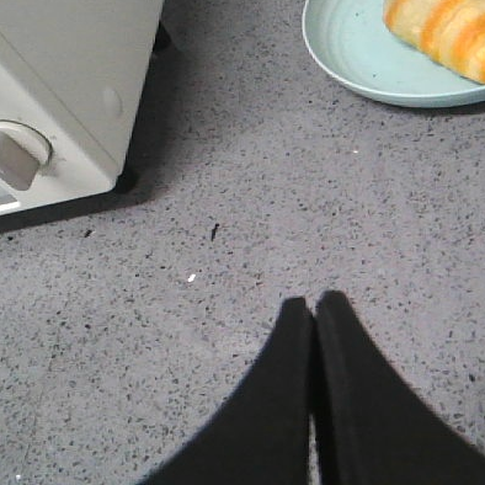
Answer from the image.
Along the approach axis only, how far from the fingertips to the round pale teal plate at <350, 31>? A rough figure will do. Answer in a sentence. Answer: For the fingertips to be even with the round pale teal plate at <350, 31>, the arm must advance 33 centimeters.
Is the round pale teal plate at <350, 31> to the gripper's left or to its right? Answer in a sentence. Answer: To line up with the round pale teal plate at <350, 31>, the gripper must shift right.
